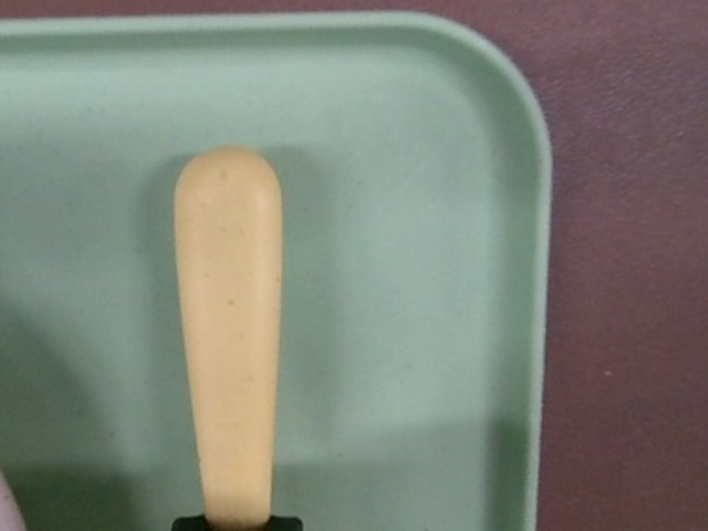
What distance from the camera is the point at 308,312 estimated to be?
0.173m

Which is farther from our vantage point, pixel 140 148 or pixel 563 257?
pixel 563 257

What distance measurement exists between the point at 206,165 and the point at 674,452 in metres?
0.142

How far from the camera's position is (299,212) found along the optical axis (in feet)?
0.554

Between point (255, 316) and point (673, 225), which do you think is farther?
point (673, 225)

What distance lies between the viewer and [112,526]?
0.174m

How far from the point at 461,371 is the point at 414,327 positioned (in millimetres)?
16

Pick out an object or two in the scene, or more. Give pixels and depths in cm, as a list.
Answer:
- yellow fork [229, 327]: 14.1 cm
- tray [395, 307]: 17.5 cm

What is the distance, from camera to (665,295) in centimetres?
18.8

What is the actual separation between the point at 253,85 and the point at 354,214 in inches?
1.45

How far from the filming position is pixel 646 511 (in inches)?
7.73

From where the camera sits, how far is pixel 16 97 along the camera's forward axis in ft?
0.514

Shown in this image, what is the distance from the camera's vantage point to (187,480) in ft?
0.575

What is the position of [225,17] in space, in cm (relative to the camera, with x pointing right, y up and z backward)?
(-2.7, 5.3, -15.5)

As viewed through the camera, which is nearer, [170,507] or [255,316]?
[255,316]

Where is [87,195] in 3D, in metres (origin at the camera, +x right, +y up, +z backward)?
(-0.061, 0.016, -0.162)

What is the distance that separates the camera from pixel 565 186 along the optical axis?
0.180 metres

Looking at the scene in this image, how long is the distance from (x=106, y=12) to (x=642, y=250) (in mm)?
138
